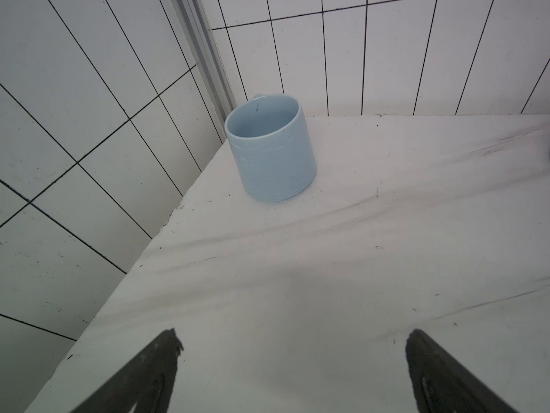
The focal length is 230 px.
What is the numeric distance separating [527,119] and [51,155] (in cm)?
54.6

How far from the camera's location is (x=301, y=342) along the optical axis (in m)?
0.180

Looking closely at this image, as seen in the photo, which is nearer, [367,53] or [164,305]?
[164,305]

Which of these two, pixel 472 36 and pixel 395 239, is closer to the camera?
pixel 395 239

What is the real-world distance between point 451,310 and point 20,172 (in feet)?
1.280

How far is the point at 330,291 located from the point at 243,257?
92 mm

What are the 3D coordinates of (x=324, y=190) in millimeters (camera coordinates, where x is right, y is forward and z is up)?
(59, 276, 18)

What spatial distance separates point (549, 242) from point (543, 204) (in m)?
0.042

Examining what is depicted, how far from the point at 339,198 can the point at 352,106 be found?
0.670 feet

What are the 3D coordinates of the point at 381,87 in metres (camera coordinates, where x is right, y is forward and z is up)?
(0.165, 0.359, 0.172)

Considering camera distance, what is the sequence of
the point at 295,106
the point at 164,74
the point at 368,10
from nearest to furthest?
the point at 295,106 → the point at 368,10 → the point at 164,74

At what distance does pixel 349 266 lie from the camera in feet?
0.694

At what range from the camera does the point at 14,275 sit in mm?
227

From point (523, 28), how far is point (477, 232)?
25.4 cm

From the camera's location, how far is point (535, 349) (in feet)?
0.490

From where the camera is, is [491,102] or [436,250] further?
[491,102]

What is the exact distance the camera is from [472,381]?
0.210 feet

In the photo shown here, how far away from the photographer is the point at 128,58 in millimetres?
308

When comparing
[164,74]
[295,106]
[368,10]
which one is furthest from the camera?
[164,74]

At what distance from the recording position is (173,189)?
0.392 m

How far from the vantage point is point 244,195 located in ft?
0.980

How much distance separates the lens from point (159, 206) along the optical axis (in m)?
0.369

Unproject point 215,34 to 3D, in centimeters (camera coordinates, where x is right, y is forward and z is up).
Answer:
(-9.8, 39.0, 26.7)
